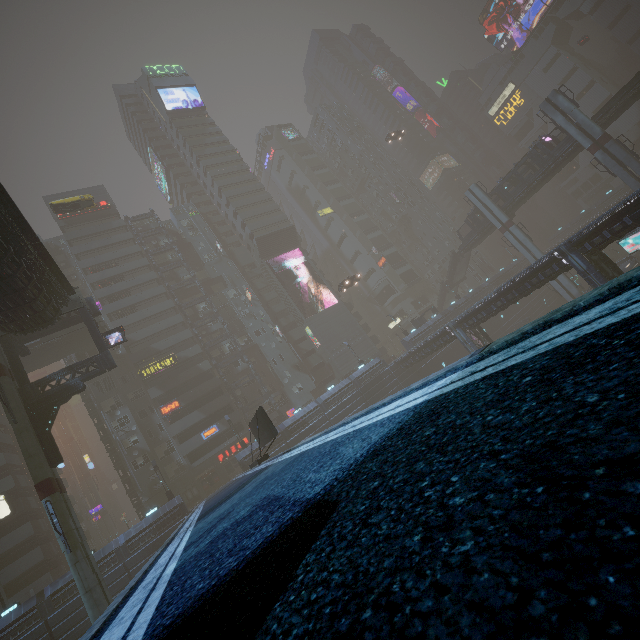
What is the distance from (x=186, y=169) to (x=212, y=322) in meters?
38.9

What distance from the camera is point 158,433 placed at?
45406mm

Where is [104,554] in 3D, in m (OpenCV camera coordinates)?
(-19.80, 21.55, 29.41)

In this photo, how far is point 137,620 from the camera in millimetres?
2697

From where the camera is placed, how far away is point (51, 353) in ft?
135

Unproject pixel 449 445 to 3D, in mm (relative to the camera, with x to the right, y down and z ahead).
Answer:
(663, 642, 1638)

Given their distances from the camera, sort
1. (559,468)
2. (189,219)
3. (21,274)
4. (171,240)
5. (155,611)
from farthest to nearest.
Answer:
1. (189,219)
2. (171,240)
3. (21,274)
4. (155,611)
5. (559,468)

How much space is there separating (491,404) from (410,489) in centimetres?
70

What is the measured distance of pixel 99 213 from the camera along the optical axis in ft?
180

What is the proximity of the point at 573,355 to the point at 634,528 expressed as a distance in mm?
1267

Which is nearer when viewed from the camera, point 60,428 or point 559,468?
point 559,468

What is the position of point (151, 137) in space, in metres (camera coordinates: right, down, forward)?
(-38.14, -41.31, 72.44)

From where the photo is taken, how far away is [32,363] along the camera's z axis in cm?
4066

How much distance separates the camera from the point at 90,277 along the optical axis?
163 ft

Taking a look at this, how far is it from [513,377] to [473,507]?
47.8 inches

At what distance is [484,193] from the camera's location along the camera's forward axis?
50281 millimetres

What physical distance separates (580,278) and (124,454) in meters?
92.7

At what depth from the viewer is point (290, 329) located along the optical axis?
201 feet

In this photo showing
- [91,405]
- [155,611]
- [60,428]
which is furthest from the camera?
[60,428]

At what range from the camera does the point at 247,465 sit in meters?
36.0

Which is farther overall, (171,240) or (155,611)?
(171,240)

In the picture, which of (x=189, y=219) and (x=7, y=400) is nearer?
(x=7, y=400)

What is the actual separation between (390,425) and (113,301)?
56495 millimetres
